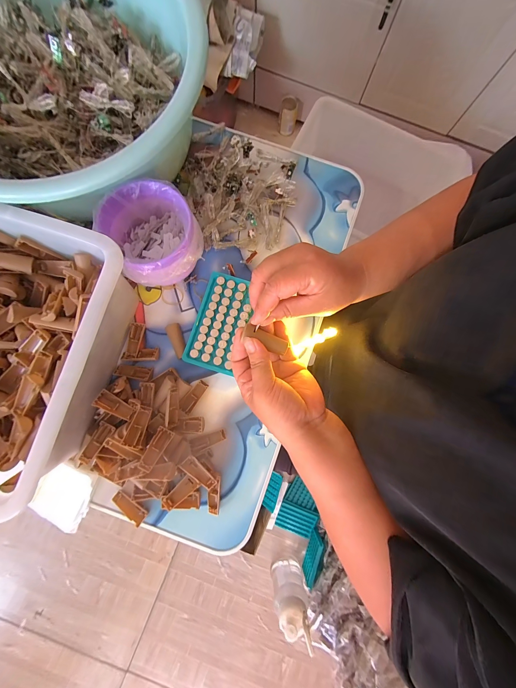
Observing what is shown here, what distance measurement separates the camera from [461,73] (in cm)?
72.6

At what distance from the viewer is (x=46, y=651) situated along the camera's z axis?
29.07 inches

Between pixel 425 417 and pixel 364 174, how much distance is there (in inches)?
28.28

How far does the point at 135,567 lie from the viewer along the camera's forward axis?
0.800m

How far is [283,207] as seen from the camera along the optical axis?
0.385m

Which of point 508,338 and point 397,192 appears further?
point 397,192

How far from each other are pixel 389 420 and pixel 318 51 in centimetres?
109.7

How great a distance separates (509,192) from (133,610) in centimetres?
123.7

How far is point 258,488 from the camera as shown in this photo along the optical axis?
0.342 metres

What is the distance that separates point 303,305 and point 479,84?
1.060 m

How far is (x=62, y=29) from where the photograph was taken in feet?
1.042

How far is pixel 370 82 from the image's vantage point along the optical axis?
0.797m

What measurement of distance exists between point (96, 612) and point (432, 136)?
1.852 m

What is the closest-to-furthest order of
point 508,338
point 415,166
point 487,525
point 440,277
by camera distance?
point 487,525 < point 508,338 < point 440,277 < point 415,166

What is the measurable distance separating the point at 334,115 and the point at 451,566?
0.808m

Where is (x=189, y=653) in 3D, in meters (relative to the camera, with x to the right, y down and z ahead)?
(-0.205, 0.931, 0.760)

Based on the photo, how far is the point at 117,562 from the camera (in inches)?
31.29

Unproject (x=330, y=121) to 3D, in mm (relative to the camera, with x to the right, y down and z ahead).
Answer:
(174, -533, 605)

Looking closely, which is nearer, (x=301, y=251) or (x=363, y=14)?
(x=301, y=251)

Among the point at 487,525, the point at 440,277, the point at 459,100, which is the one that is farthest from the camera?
the point at 459,100

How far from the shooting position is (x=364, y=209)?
739 millimetres

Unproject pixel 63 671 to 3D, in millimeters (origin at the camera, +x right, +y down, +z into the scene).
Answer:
(-570, 960, 741)

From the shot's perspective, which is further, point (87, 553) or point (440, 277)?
point (87, 553)
